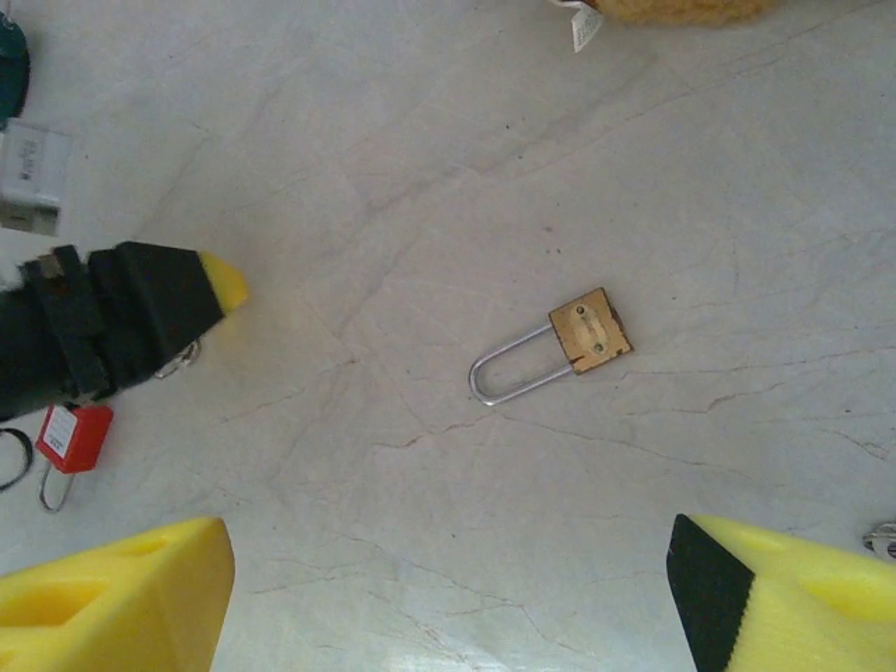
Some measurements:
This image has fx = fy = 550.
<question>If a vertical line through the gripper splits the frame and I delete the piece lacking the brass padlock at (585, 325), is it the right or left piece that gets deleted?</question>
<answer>left</answer>
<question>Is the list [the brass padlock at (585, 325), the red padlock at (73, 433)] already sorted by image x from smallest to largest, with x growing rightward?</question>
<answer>no</answer>
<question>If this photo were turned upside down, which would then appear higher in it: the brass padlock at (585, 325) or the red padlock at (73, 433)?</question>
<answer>the red padlock</answer>
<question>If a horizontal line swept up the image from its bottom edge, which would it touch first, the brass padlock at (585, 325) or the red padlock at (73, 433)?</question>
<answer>the red padlock</answer>
